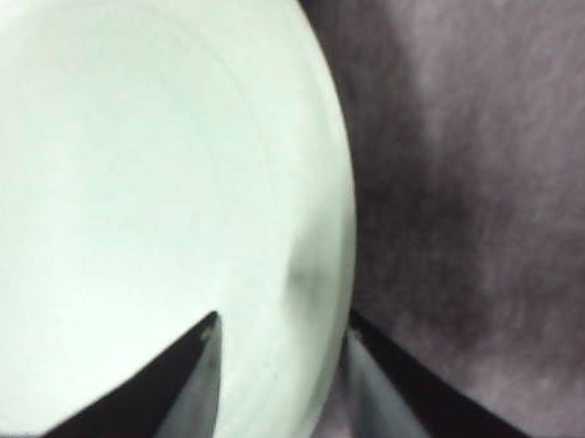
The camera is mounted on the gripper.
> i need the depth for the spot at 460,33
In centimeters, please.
approximately 14.3 cm
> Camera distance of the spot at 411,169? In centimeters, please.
approximately 14.7 cm
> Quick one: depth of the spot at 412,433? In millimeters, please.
approximately 88 mm
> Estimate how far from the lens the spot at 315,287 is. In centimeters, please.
approximately 14.7 cm
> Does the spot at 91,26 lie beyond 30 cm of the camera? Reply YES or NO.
NO
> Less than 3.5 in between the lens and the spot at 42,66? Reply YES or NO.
NO
